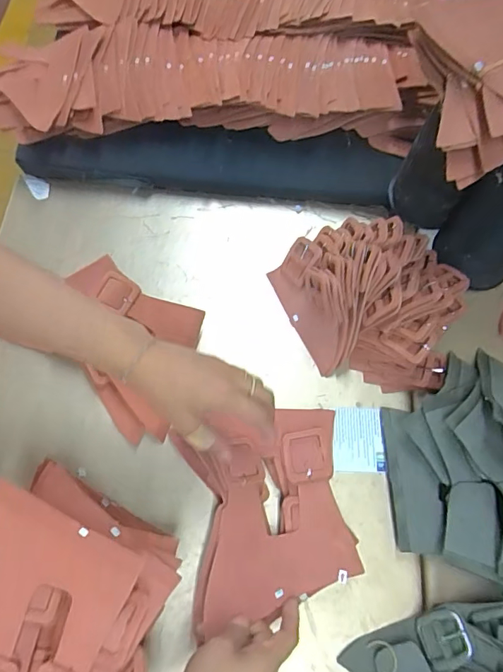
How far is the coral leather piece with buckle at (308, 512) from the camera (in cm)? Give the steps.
Endpoints: (173, 436), (211, 637)
Real size ≈ 20.4 cm
Size in pixels = √((211 − 173)² + (637 − 436)²) = 205 px
Focal length ≈ 480 px
Distance from the camera = focal length × real size ÷ size in pixels = 480 × 20.4 ÷ 205 = 47.8 cm
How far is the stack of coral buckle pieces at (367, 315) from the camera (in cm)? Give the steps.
Endpoints: (271, 284), (468, 284)
Real size ≈ 23.0 cm
Size in pixels = 468 − 271 = 197 px
Distance from the camera = focal length × real size ÷ size in pixels = 480 × 23.0 ÷ 197 = 56.0 cm
